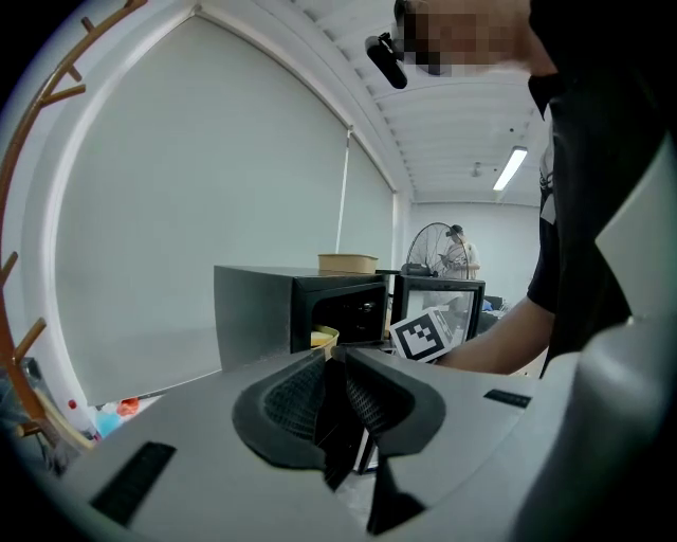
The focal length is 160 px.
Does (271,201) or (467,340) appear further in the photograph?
(271,201)

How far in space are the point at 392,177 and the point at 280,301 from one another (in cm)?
287.1

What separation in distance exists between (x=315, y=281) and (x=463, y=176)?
3.61 metres

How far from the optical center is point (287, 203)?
37.58 inches

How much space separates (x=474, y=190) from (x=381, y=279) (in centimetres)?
392.8

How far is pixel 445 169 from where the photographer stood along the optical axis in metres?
2.21

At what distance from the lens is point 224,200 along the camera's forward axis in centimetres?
64.2

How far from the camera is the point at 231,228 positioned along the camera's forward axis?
27.31 inches

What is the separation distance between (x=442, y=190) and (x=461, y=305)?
358.8 cm

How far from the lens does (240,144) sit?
63.2cm

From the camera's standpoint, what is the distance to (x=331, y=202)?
4.350ft

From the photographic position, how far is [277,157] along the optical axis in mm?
831

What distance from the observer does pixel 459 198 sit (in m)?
2.75

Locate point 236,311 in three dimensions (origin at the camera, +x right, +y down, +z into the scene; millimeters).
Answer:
(-193, 79, 279)

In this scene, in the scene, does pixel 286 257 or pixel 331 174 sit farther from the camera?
pixel 331 174

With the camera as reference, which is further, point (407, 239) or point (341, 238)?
point (407, 239)

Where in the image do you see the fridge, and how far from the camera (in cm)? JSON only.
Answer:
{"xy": [275, 307], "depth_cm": 19.4}

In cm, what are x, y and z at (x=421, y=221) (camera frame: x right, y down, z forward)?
(201.3, -115.1, 335.0)
